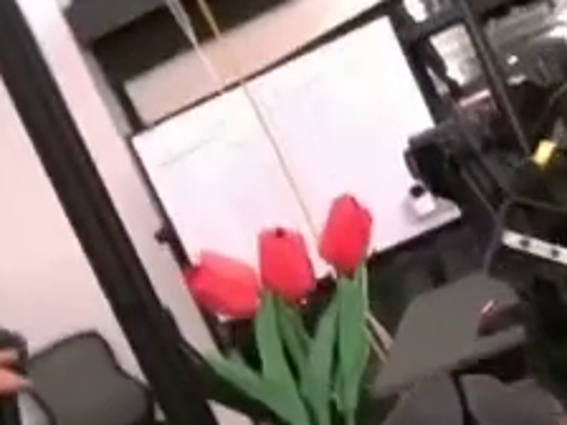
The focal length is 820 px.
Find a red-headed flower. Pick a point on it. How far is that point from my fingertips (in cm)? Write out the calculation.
Where the fingertips would meet: pixel (473, 410), depth ≈ 10.9 cm
Red-headed flower: pixel (284, 254), depth ≈ 51.0 cm
Forward = object depth - fingertip depth = 51.0 - 10.9 = 40.1 cm
Right of the fingertips ≈ -7.8 cm
Down from the fingertips ≈ -2.8 cm
Total distance = √(forward² + right² + down²) = √(40.1² + (-7.8)² + (-2.8)²) = 40.9 cm
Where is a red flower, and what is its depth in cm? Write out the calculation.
Location: (221, 279)
Opposite edges: (188, 285), (256, 285)
Apparent span = 256 - 188 = 68 px
True span ≈ 4.1 cm
Distance = focal length × true span / apparent span = 820 × 4.1 / 68 = 49.4 cm
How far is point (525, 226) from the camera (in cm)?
53.5
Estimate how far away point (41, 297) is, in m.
3.656
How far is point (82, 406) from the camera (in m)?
3.702
